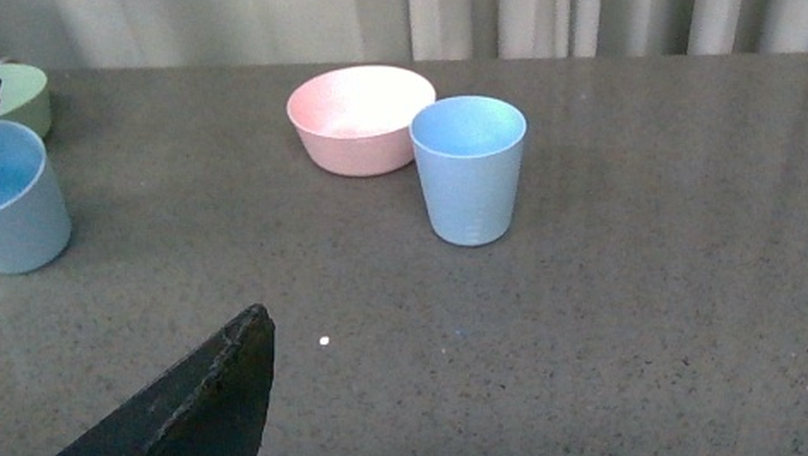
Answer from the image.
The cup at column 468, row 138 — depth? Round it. 49 cm.
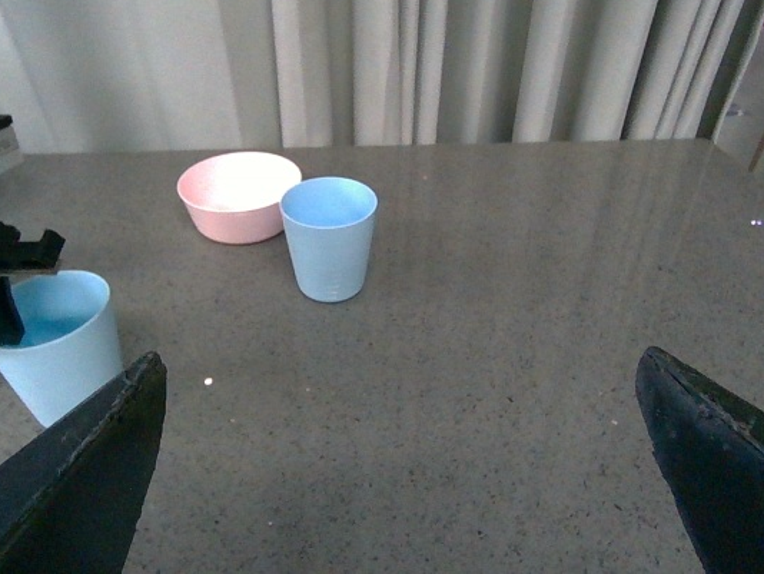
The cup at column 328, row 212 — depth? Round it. 49 cm.
